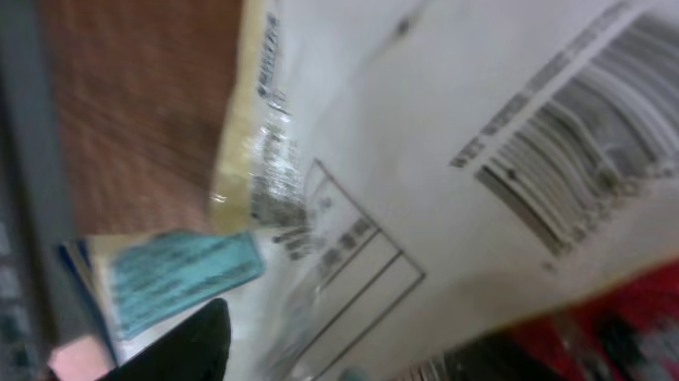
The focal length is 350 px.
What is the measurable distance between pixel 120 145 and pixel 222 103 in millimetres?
104

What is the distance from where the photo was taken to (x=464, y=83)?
0.10 meters

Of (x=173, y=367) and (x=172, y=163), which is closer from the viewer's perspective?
(x=173, y=367)

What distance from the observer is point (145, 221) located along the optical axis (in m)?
0.22

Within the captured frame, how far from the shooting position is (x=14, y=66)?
227 millimetres

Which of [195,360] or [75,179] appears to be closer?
[195,360]

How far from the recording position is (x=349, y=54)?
4.47 inches

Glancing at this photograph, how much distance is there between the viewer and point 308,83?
0.12 m

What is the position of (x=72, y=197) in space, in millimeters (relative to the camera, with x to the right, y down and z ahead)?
(-210, 6, 274)

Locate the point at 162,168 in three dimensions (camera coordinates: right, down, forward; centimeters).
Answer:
(-9.8, -1.2, 19.4)

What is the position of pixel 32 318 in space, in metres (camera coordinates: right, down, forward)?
(-0.244, 0.102, 0.277)

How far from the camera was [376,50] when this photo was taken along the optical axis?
10.8 cm

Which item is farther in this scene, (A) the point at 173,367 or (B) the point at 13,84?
(B) the point at 13,84

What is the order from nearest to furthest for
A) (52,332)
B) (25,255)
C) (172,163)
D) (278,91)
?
(278,91) → (172,163) → (25,255) → (52,332)

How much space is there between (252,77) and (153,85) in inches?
3.00

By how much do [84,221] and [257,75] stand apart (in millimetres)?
228

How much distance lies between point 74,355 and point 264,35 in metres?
0.44

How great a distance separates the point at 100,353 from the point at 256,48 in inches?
13.65

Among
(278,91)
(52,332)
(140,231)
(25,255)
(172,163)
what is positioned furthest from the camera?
(52,332)

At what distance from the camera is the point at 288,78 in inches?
5.06

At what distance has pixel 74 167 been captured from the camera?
259 mm

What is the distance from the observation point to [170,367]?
0.06 metres

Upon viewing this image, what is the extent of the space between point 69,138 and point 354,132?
244mm
